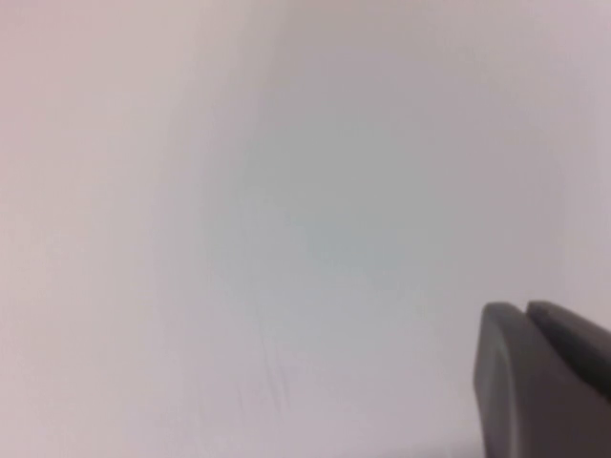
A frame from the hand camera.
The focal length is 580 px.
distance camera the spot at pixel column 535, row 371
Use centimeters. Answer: 8.4
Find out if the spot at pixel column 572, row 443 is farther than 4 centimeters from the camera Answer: yes
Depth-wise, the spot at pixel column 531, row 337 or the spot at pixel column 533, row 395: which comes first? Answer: spot at pixel column 533, row 395
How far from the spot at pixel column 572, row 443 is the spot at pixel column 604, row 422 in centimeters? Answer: 0.9
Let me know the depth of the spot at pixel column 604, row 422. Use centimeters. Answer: 6.8
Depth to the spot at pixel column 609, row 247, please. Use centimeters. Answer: 28.7
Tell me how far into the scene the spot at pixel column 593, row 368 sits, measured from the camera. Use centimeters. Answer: 8.9
